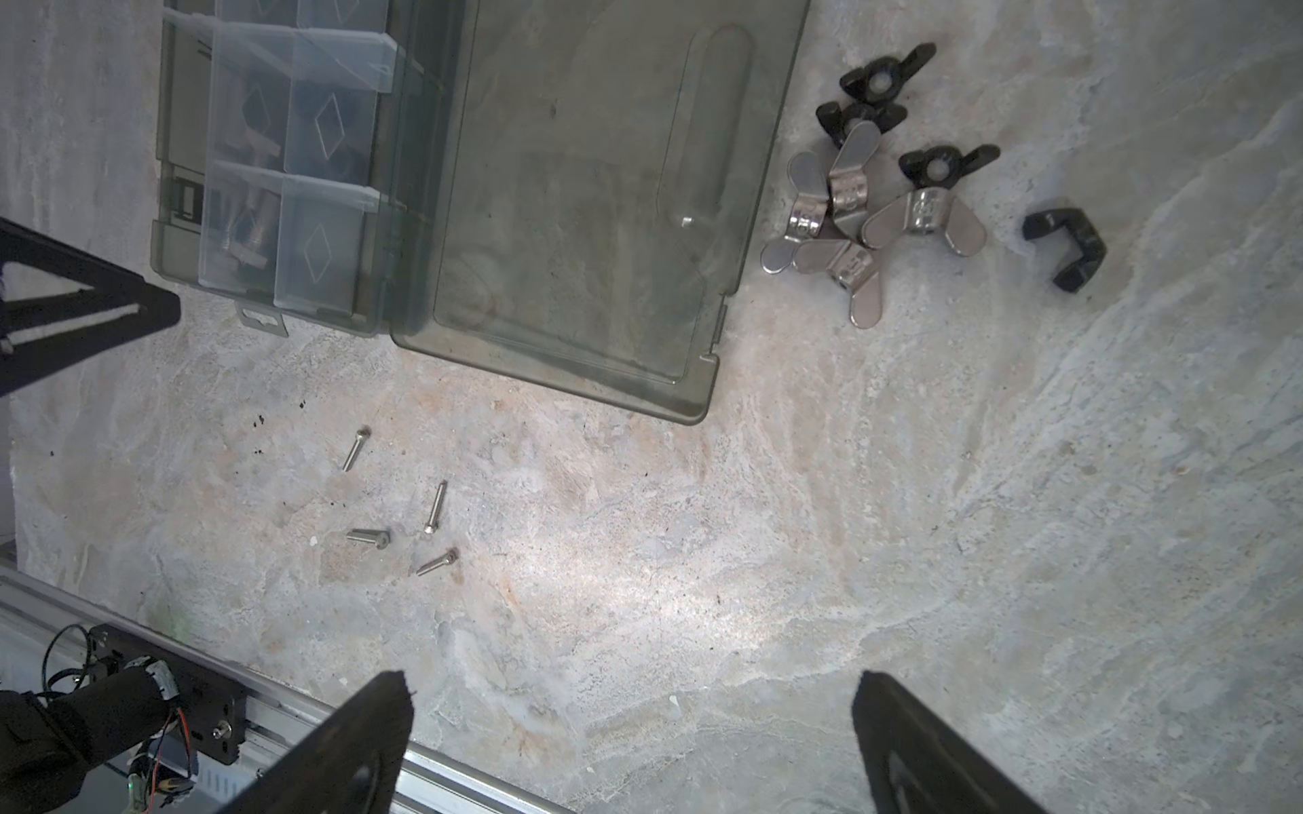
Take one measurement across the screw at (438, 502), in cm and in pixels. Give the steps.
True span ≈ 3.9 cm
Endpoints: (430, 533), (445, 480)
Span in the image = √((445 − 430)² + (533 − 480)²) = 55 px
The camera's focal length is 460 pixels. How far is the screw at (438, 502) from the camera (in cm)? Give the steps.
Depth = focal length × true span ÷ span in the image = 460 × 3.9 ÷ 55 = 32.6 cm
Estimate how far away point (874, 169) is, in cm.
23.4
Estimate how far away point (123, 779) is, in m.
0.42
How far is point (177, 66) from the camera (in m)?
0.33
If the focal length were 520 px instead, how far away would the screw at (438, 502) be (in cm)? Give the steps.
Depth = focal length × true span ÷ span in the image = 520 × 3.9 ÷ 55 = 36.9 cm
